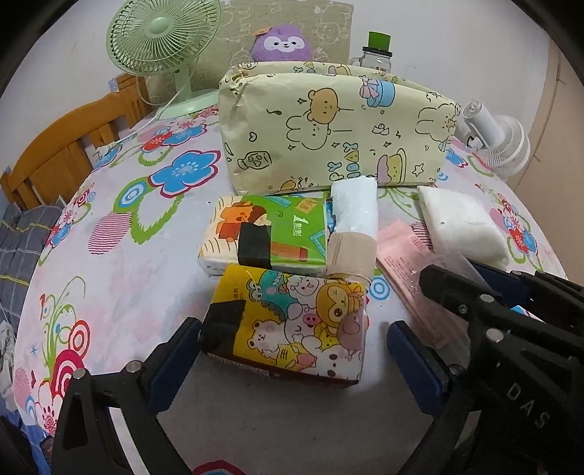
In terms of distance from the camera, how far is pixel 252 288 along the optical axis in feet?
0.341

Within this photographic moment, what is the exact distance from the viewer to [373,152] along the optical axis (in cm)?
15.4

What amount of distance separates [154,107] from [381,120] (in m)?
0.641

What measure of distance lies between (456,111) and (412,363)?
19.6 cm

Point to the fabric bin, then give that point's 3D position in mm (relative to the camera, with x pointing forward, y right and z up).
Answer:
(335,135), at (135, 28, 81)

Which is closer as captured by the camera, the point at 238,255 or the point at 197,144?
the point at 238,255

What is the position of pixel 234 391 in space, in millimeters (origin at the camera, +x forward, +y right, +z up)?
(96, -30, -69)

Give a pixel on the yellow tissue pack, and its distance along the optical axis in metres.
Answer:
(292, 325), 0.096 metres

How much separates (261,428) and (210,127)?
14.37 inches

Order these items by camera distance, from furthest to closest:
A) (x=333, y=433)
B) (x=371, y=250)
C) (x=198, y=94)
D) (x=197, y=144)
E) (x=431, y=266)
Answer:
1. (x=198, y=94)
2. (x=197, y=144)
3. (x=371, y=250)
4. (x=431, y=266)
5. (x=333, y=433)

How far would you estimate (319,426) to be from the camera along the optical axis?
86 millimetres

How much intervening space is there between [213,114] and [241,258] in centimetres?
36.0

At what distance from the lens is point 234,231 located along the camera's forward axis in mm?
123

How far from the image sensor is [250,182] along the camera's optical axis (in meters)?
0.160

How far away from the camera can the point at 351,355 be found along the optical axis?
88mm

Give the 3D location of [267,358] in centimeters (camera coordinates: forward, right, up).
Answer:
(8.7, -1.1, -4.3)

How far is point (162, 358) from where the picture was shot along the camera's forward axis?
70 mm

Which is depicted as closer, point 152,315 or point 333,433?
point 333,433

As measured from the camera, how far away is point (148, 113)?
42.5 cm
